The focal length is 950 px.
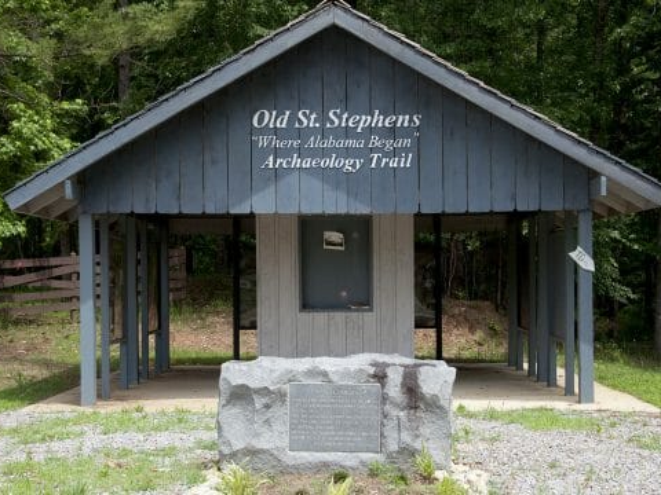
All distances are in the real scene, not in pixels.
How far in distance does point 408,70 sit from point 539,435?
5003 mm

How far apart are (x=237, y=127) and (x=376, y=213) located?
2.12 meters

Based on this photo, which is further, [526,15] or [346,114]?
[526,15]

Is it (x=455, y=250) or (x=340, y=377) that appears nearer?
(x=340, y=377)

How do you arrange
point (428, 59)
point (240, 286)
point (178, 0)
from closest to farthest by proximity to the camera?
1. point (428, 59)
2. point (240, 286)
3. point (178, 0)

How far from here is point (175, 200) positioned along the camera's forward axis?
40.0ft

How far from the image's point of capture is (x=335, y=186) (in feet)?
39.9

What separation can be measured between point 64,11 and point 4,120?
392 cm

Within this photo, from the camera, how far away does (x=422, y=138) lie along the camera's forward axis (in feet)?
40.1

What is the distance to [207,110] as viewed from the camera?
1225cm

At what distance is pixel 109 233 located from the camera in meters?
13.0

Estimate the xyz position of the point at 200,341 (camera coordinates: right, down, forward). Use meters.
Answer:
(-3.12, 2.26, 22.79)

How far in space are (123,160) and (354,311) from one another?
3.81m

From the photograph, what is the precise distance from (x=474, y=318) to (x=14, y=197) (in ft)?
50.9

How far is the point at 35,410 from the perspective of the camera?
1187cm

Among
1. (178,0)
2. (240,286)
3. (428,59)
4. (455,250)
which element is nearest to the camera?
(428,59)

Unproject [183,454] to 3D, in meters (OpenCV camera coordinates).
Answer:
(-1.34, 1.90, 8.72)

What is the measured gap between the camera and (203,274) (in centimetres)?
3447

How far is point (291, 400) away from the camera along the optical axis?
7.78 m

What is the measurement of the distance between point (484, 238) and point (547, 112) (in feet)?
26.5

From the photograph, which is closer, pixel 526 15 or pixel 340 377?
pixel 340 377

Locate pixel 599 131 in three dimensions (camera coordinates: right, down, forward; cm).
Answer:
(656, -284, 2327)

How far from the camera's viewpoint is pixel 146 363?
605 inches
